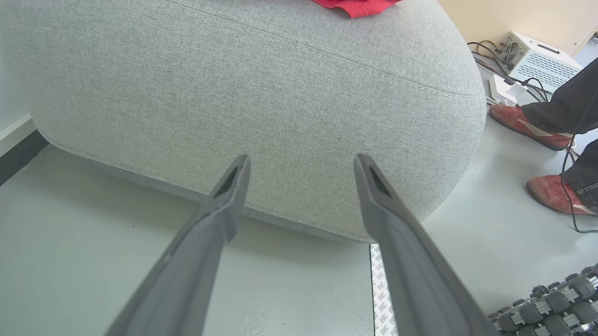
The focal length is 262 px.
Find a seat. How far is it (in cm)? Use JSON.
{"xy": [224, 69], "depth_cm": 22.9}
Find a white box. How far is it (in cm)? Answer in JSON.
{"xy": [539, 58], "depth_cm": 108.5}
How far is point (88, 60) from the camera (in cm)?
23.1
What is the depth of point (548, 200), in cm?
61.6
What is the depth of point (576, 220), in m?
0.621
